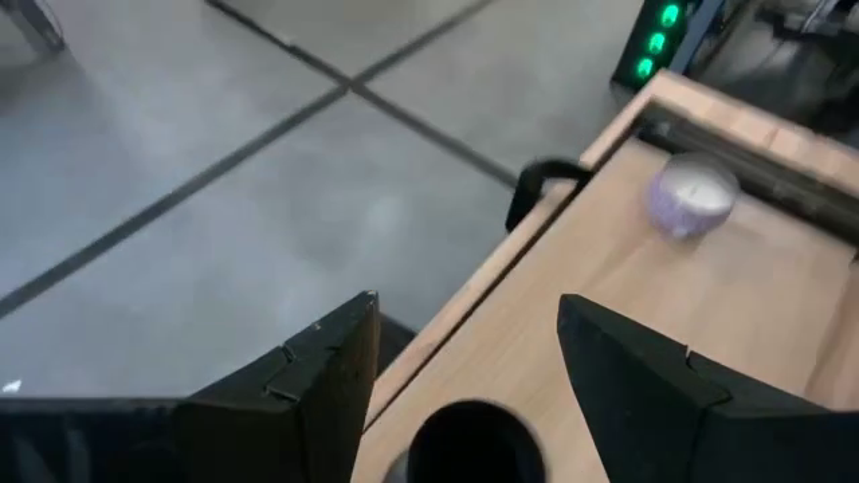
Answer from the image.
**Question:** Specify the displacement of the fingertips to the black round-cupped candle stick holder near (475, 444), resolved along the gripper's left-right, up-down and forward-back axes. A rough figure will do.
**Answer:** right 1 centimetre, down 13 centimetres and forward 9 centimetres

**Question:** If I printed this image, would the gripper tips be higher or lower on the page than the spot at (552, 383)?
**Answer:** higher

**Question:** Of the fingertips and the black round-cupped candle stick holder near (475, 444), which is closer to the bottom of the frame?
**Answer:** the black round-cupped candle stick holder near (475, 444)

